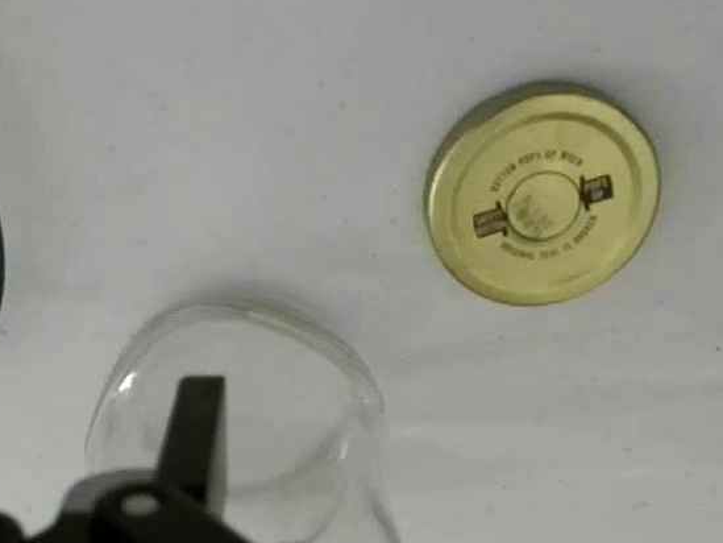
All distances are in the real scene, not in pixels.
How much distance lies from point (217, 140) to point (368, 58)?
0.156 ft

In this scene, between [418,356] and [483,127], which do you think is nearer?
[483,127]

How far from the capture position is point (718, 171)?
11.41 inches

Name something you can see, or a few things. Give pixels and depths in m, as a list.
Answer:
- bottle (302, 413): 0.314 m
- lid (541, 194): 0.280 m

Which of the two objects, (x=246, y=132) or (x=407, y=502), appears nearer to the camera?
(x=246, y=132)

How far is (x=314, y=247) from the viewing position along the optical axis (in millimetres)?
290

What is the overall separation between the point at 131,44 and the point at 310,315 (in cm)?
9.7

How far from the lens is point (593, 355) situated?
0.316 metres

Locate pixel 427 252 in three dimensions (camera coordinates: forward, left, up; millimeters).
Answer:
(294, -20, 6)

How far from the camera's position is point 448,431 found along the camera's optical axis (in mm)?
325

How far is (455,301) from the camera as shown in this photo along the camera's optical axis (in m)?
0.303

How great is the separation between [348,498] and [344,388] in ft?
0.155

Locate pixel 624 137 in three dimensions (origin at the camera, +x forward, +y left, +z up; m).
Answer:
(0.275, -0.073, 0.037)

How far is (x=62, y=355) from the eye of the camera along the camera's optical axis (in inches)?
11.75

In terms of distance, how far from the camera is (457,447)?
0.329 m

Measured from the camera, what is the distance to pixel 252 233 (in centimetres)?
28.6

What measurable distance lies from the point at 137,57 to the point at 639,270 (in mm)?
163

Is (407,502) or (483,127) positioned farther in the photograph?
(407,502)
